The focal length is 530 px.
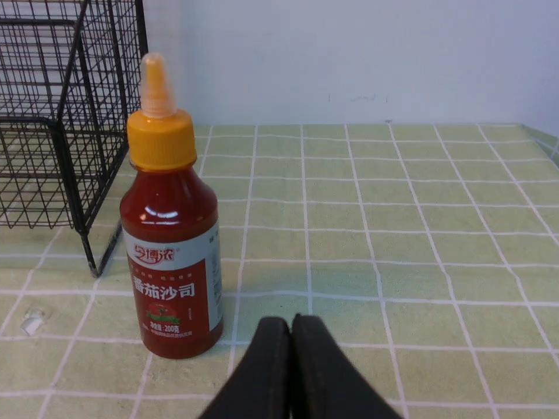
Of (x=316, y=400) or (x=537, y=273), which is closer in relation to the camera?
(x=316, y=400)

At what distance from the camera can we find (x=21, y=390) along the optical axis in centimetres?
29.5

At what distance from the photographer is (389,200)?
462 mm

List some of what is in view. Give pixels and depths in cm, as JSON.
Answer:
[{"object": "seasoning bottle", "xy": [173, 232], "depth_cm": 26.4}, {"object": "small pale scrap", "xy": [32, 322], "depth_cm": 33.7}, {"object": "yellow-orange cap", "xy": [162, 140], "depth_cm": 24.7}]

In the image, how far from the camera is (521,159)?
52.5cm

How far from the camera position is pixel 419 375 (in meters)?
0.308

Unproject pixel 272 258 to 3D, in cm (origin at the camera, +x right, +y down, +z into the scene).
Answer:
(-0.5, 3.7, 39.5)

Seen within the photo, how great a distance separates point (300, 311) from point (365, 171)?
0.197m

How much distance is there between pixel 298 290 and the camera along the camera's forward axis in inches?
14.38

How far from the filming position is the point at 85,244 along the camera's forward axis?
0.355 meters

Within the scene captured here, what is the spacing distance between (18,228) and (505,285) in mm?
371

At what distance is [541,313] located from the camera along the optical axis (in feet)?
1.154

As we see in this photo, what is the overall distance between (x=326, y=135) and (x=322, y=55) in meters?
0.081

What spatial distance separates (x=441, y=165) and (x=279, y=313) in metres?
0.254

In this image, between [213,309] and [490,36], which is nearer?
[213,309]

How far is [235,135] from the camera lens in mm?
561

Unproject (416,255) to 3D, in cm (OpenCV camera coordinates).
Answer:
(10.3, 3.5, 40.0)

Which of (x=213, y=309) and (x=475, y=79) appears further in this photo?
(x=475, y=79)
